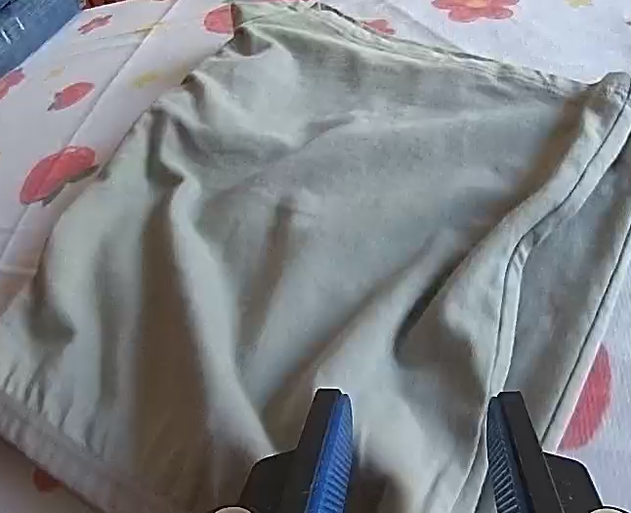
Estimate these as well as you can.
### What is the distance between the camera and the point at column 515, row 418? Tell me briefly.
Depth: 0.106 metres.

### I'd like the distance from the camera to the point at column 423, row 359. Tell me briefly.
I'd say 0.169 metres.

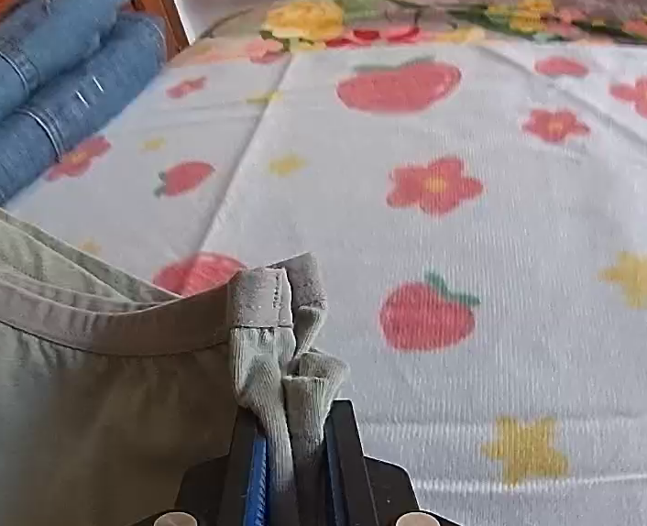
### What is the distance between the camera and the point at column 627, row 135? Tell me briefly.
Depth: 0.312 metres.

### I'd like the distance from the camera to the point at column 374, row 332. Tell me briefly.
I'd say 0.234 metres.

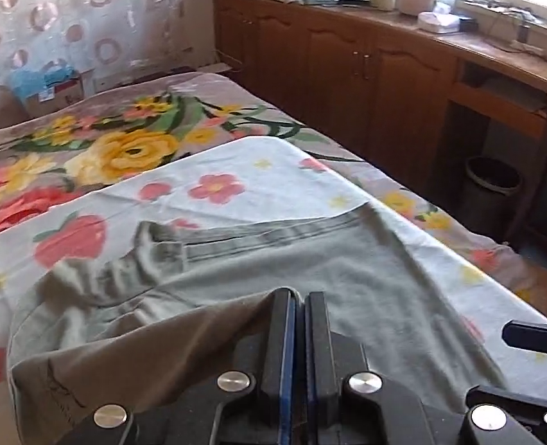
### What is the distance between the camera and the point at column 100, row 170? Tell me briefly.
Depth: 0.959 metres.

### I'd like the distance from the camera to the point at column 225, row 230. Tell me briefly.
I'd say 0.366 metres.

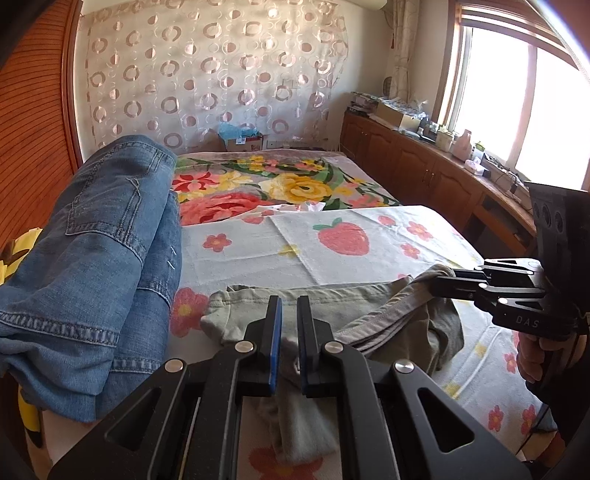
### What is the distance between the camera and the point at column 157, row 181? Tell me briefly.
Depth: 0.189 metres.

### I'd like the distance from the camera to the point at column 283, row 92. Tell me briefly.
I'd say 1.638 metres.

